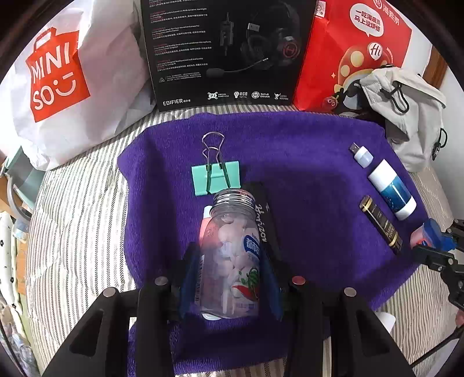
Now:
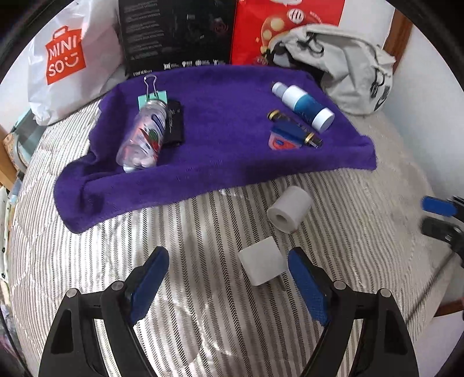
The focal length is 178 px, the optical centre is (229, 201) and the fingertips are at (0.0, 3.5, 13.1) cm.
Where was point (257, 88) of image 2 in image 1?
[335, 148]
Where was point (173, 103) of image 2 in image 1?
[256, 190]
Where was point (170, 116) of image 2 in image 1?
[258, 218]
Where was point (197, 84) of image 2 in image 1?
[269, 141]
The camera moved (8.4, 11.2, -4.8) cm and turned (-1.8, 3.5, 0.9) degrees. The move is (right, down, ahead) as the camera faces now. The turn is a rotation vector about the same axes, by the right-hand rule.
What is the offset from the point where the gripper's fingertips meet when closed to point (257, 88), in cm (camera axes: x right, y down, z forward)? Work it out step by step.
In image 1: (335, 148)
Lens distortion: too large to triangulate
Depth ≈ 25.4 cm
Right of the camera ≈ 4.8 cm
Down from the camera ≈ -19.1 cm
Offset = (right, down, depth) - fingertips = (4.8, -19.1, 25.4) - (0.0, 3.5, 13.1) = (4.8, -22.6, 12.3) cm
Between the fingers? no
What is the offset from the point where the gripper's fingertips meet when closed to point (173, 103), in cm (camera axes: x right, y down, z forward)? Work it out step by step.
In image 1: (256, 190)
Lens distortion: too large to triangulate
Depth ≈ 20.4 cm
Right of the camera ≈ -7.4 cm
Down from the camera ≈ -13.0 cm
Offset = (right, down, depth) - fingertips = (-7.4, -13.0, 20.4) - (0.0, 3.5, 13.1) = (-7.4, -16.5, 7.3) cm
Between the fingers? no
